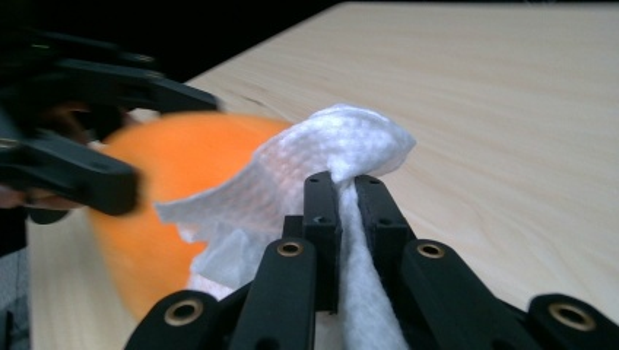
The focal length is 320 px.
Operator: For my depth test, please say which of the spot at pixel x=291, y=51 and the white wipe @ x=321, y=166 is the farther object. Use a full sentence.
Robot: Between the spot at pixel x=291, y=51 and the white wipe @ x=321, y=166, the more distant from the lens is the spot at pixel x=291, y=51.
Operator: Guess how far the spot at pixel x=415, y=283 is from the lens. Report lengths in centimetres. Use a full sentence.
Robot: The z-distance from the camera to the spot at pixel x=415, y=283 is 6.2 cm.
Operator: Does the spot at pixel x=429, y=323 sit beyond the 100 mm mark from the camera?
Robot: Nope
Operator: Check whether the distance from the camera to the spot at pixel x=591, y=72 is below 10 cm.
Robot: Nope
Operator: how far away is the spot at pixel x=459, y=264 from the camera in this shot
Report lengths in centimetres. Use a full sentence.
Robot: The spot at pixel x=459, y=264 is at a depth of 6.3 cm.
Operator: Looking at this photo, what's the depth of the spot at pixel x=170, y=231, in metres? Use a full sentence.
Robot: The spot at pixel x=170, y=231 appears at a camera distance of 0.103 m.
